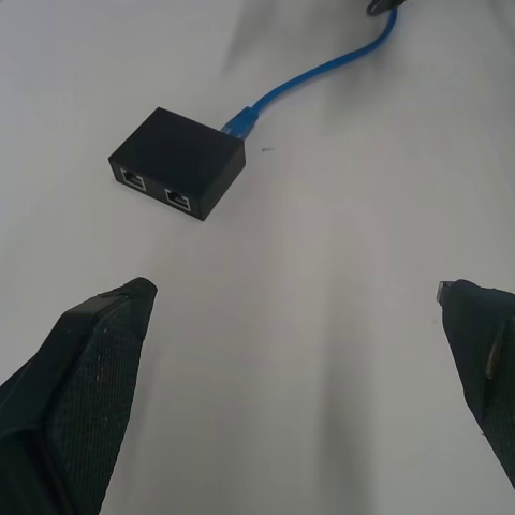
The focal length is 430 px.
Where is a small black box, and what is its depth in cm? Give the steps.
Pixel: (175, 160)
Endpoints: (130, 137), (230, 184)
Size in the image = sqrt((230 - 130)^2 + (184 - 137)^2) = 110 px
Actual size ≈ 5.6 cm
Depth = focal length * actual size / size in the image = 430 * 5.6 / 110 = 21.9 cm
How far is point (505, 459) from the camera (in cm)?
7.5
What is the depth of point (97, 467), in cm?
7.1
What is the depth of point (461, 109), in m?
0.252
